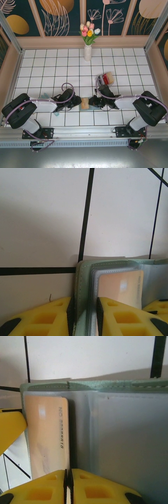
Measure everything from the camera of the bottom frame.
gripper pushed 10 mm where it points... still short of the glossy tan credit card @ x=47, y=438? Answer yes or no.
yes
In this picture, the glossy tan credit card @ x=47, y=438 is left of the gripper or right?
Left for the glossy tan credit card @ x=47, y=438.
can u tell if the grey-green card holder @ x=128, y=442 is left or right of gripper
Confirmed: right.
